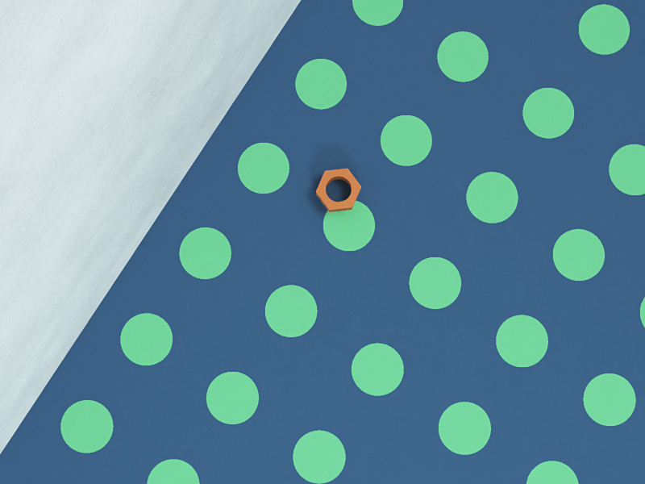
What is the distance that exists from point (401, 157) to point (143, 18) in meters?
0.17

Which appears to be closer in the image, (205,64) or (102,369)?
(205,64)

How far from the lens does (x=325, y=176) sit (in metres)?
0.45

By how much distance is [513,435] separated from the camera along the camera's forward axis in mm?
448

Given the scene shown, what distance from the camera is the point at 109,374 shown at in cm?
44.9

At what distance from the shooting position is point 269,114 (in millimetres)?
457

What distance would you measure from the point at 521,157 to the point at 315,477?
12.4 centimetres

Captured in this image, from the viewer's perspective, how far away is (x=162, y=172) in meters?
0.42

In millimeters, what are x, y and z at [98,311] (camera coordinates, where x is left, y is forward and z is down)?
(73, 451, 23)

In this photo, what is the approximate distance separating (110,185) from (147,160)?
0.087 ft

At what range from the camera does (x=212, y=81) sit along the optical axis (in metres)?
0.41

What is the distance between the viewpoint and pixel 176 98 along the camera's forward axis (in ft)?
1.22

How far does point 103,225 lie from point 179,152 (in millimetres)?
48

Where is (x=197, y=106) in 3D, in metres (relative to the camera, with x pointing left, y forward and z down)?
(0.037, 0.407, -0.040)

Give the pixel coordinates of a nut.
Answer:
(342,176)

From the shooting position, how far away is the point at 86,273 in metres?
0.40

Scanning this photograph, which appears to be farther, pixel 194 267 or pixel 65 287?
pixel 194 267
